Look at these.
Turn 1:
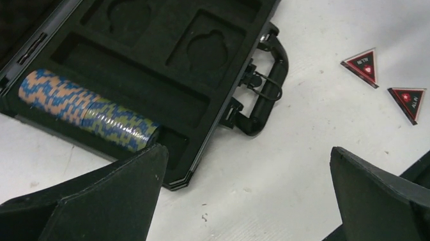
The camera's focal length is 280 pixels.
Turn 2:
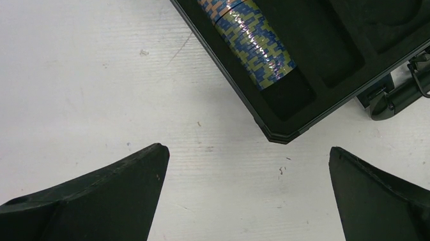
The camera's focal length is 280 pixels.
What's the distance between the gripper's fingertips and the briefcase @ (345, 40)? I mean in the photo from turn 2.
Something like 159 mm.
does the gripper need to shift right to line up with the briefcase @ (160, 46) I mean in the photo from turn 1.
No
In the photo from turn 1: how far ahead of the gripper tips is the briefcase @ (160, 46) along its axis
188 mm or so.
